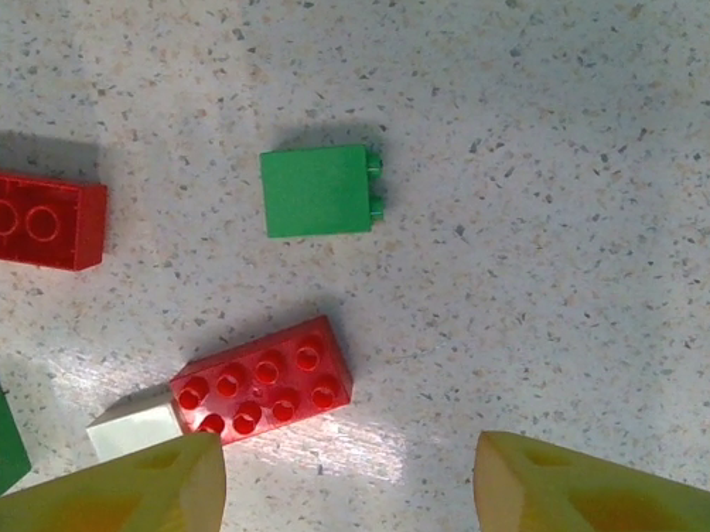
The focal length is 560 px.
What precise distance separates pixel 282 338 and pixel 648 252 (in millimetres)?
143

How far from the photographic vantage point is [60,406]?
0.24 m

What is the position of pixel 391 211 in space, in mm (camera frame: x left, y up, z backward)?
(-14, 21, -214)

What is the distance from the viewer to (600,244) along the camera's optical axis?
0.695 feet

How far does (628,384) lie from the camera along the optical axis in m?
0.22

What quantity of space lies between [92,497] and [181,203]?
161 millimetres

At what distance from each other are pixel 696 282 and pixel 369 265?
0.12 meters

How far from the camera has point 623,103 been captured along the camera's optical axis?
0.664 feet

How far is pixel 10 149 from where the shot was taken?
21.7cm

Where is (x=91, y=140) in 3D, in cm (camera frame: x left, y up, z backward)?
(10.5, 5.0, -21.5)

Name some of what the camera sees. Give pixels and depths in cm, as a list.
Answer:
- red brick (260, 384): 21.0 cm

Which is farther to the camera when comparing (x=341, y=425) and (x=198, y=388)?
(x=341, y=425)

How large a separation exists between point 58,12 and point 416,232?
0.532 ft

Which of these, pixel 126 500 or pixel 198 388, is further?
pixel 198 388

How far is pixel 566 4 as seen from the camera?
19.7 centimetres

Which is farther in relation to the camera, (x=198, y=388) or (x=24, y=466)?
(x=24, y=466)

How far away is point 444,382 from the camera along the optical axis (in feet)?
0.74

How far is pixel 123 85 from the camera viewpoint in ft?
0.69
